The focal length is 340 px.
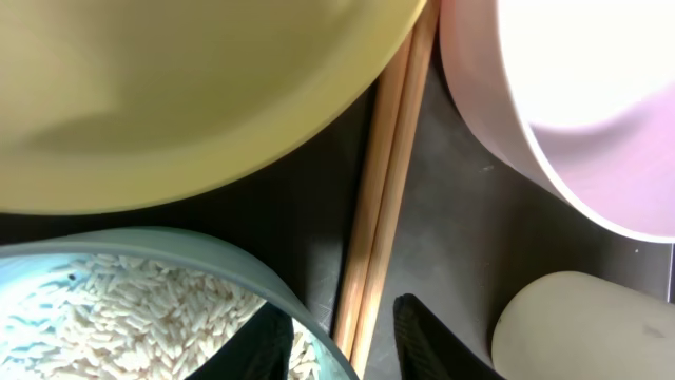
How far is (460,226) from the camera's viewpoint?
125 mm

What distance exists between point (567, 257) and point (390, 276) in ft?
0.252

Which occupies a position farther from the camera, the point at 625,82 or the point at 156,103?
the point at 625,82

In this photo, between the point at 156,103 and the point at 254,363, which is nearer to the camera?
the point at 254,363

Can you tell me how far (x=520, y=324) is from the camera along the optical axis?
126 mm

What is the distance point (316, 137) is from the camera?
4.22 inches

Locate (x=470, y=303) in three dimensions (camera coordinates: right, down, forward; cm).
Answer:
(5.1, 4.4, 13.4)

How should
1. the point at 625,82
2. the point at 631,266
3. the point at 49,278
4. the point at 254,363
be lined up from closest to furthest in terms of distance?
1. the point at 254,363
2. the point at 49,278
3. the point at 625,82
4. the point at 631,266

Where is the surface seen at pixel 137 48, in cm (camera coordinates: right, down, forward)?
(-5.5, -3.9, 9.2)

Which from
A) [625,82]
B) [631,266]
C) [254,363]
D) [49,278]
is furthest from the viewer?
[631,266]

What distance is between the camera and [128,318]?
9.5 centimetres

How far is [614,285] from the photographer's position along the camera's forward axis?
12.3 centimetres

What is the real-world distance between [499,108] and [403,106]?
0.036 m

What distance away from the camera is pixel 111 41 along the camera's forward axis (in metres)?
0.090

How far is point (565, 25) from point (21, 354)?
0.629 ft

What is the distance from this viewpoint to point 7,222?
0.093m

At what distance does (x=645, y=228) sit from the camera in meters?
0.084

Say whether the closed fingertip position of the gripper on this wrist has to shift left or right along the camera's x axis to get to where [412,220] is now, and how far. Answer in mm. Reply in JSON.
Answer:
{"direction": "right", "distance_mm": 26}

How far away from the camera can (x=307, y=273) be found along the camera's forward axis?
0.380 feet

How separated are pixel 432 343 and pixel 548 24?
0.360 feet

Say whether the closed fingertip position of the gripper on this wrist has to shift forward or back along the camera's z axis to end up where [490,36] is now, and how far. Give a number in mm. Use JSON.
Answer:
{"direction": "back", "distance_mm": 25}

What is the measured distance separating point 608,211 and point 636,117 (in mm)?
56

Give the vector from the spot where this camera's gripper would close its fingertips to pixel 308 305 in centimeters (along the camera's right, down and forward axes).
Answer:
(-1.0, 0.6, 2.3)

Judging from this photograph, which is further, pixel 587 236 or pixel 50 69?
pixel 587 236

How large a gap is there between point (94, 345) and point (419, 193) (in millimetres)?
107

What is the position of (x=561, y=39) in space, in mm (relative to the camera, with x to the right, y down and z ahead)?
(75, -51, 115)

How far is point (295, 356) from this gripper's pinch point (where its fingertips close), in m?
0.029
